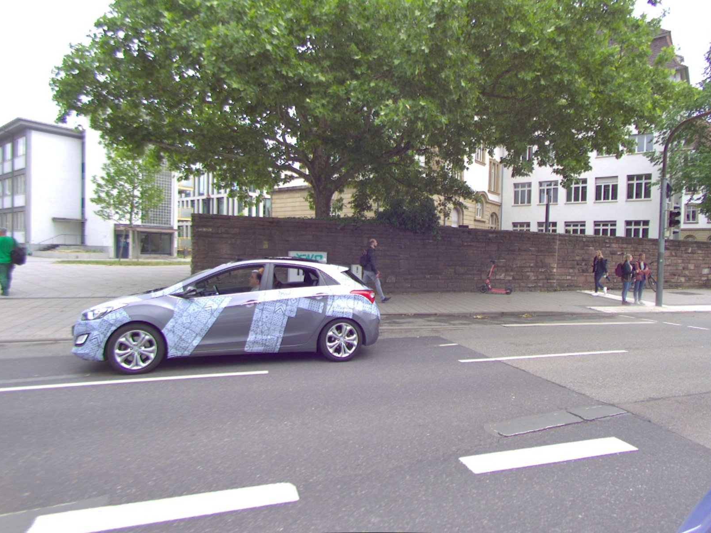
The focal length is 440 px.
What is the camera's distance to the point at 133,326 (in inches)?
223

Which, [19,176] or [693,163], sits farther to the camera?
[19,176]

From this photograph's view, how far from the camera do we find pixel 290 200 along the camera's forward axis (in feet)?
120

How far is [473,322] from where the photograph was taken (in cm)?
1017

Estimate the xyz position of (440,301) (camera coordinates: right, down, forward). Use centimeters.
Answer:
(255, 102, 1316)

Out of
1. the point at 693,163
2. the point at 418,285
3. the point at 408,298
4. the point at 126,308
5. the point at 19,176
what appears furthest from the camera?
the point at 19,176

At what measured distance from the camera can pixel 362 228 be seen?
47.9 feet

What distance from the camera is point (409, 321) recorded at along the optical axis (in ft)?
33.0

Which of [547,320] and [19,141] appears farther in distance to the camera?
[19,141]

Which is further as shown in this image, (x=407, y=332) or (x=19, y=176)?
(x=19, y=176)

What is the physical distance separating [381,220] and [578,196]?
31.6m

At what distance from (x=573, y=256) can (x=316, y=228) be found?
10.8m

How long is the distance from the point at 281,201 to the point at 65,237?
2140 centimetres

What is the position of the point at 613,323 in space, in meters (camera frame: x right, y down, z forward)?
(6.15, 1.30, 10.21)

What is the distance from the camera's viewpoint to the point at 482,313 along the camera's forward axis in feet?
38.7

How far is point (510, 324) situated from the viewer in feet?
32.4

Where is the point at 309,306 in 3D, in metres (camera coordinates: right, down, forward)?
(-0.64, 0.55, 6.27)

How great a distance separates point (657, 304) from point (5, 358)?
55.7ft

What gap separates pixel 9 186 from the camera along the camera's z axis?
43.0 metres

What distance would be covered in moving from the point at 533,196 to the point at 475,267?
1023 inches

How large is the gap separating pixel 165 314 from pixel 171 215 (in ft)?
132

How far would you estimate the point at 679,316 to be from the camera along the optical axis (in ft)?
39.2

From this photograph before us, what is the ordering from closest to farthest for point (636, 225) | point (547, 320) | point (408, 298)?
point (547, 320)
point (408, 298)
point (636, 225)
